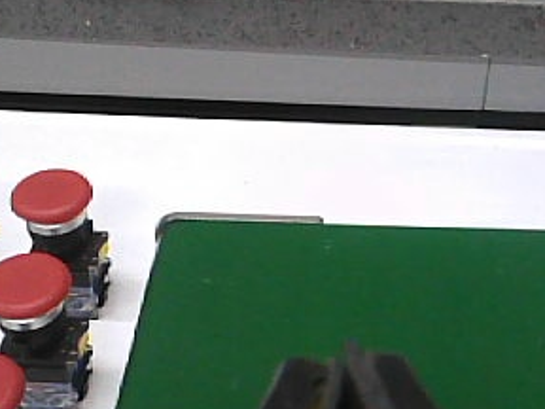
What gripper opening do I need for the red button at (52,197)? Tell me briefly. Roughly 0.037 m.
